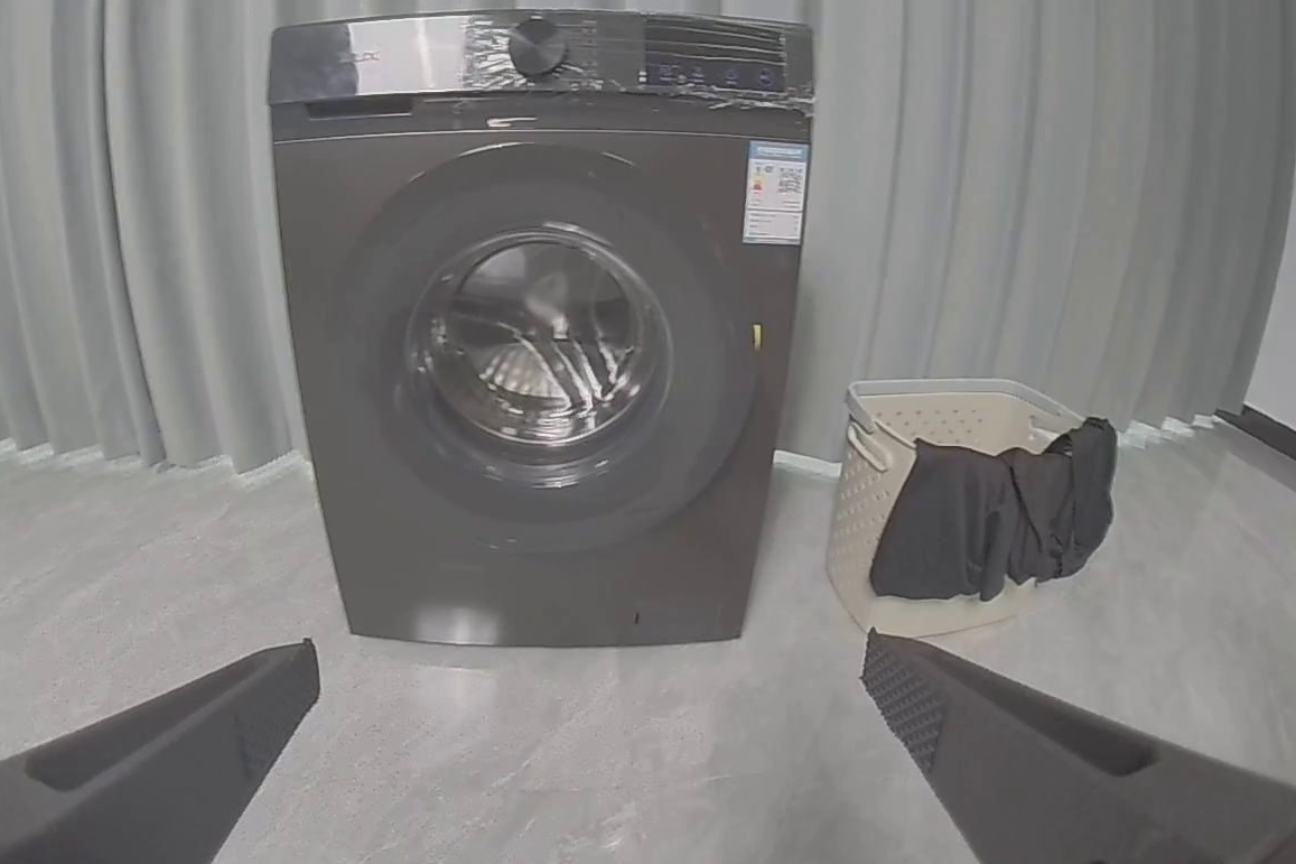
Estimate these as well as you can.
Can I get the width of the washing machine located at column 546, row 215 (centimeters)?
58.4 centimeters
